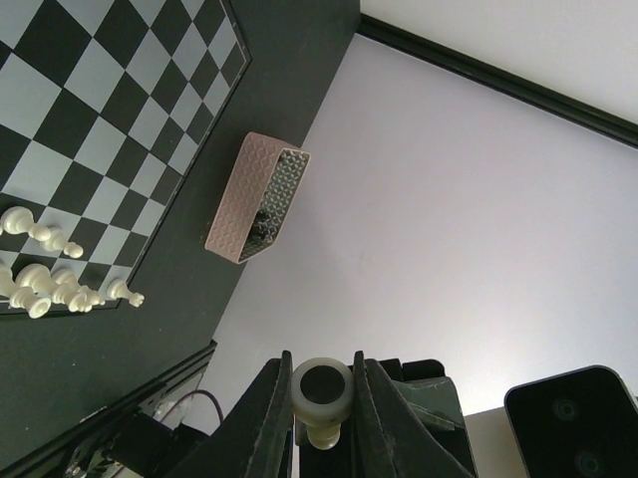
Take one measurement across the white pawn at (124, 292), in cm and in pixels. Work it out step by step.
True size: about 3.1 cm
Edge pixels: (110, 285), (143, 302)
Apparent size = sqrt((143 - 110)^2 + (302 - 285)^2) = 37 px
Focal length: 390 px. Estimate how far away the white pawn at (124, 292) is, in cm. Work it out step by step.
Distance = focal length * true size / apparent size = 390 * 3.1 / 37 = 32.7 cm
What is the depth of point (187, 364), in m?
0.697
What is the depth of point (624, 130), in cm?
73.1
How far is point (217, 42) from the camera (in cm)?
31.9
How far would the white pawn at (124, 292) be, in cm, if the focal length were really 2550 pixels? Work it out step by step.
Distance = focal length * true size / apparent size = 2550 * 3.1 / 37 = 213.6 cm
